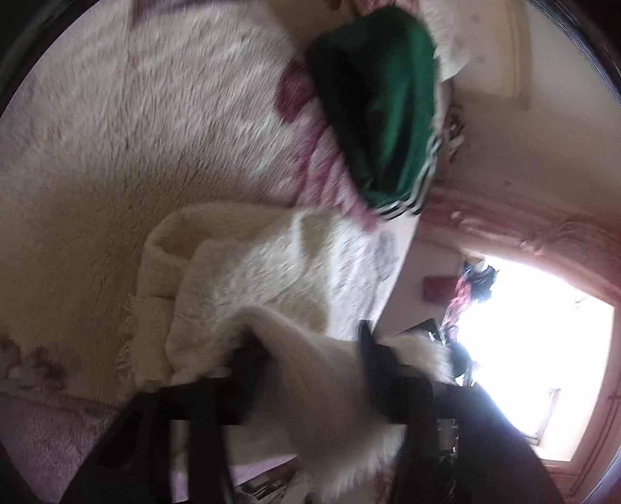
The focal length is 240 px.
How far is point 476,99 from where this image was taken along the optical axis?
41.24 inches

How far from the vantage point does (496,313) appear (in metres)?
1.73

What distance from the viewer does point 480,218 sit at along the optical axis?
4.162 feet

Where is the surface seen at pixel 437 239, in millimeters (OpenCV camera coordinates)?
(961, -177, 1628)

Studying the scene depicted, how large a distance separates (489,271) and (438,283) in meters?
0.83

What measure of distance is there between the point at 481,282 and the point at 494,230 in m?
0.73

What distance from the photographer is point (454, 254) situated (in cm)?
153.7

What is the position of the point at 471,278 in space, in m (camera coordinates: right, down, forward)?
(1.366, 0.134, 1.707)

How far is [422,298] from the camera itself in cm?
154.2

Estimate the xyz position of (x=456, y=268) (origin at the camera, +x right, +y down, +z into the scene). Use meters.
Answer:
(1.035, 0.041, 1.482)

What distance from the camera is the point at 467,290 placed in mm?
1546

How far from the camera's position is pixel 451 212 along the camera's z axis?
1.45 meters

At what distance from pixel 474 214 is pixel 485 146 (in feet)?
2.22

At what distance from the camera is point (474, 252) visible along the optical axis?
1411 millimetres

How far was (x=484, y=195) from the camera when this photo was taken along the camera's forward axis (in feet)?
4.57
